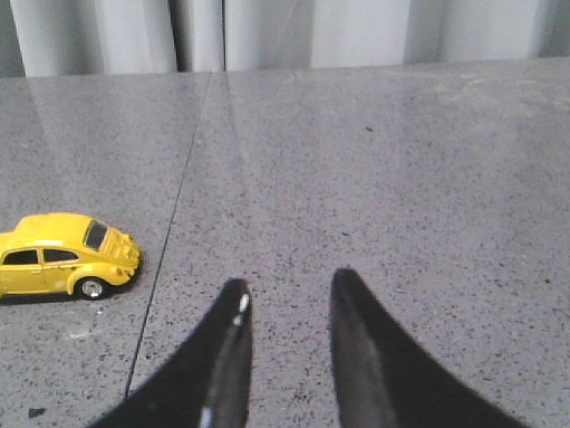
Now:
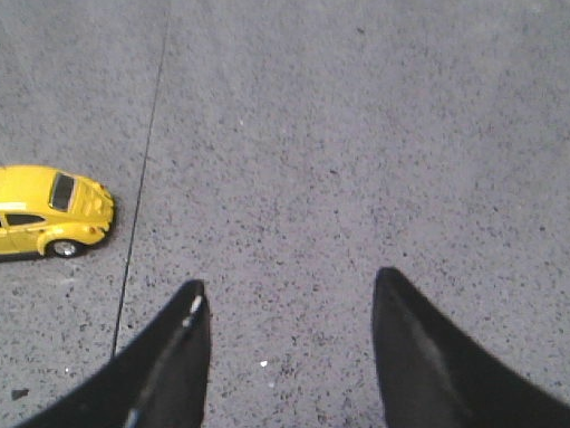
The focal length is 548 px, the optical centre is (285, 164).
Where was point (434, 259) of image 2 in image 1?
[443, 305]
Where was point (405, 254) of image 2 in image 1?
[415, 300]
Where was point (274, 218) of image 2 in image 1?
[289, 270]
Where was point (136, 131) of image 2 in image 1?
[164, 202]
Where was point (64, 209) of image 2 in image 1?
[96, 249]
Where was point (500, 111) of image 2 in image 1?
[500, 188]
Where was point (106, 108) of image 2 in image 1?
[138, 185]
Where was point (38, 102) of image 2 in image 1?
[77, 180]
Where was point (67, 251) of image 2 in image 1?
[94, 293]
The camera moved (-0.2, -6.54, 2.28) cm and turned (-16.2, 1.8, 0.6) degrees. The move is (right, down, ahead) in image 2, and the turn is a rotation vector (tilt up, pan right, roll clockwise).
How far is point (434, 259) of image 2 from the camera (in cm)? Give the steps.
Same point in image 1: (443, 305)
Lens distortion: small
With the camera's turn undone = (443, 305) rotated by (16.2, -1.8, -0.6) degrees = (421, 145)
Shift in y = 145 - 259 = -114 px
Pixels from centre = 145 - 164 = -19 px
Depth = (focal length × move down - pixels from centre × move ahead) / shift = (548 × (-6.54) - (-19) × 2.28) / (-114) = (-3583.92 - (-43.32)) / (-114) = -3540.6 / (-114) = 31.1 cm
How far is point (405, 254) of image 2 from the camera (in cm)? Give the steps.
Same point in image 1: (415, 300)
Lens distortion: small
With the camera's turn undone = (415, 300) rotated by (16.2, -1.8, -0.6) degrees = (394, 141)
Shift in y = 141 - 254 = -113 px
Pixels from centre = 141 - 164 = -23 px
Depth = (focal length × move down - pixels from centre × move ahead) / shift = (548 × (-6.54) - (-23) × 2.28) / (-113) = (-3583.92 - (-52.44)) / (-113) = -3531.48 / (-113) = 31.3 cm
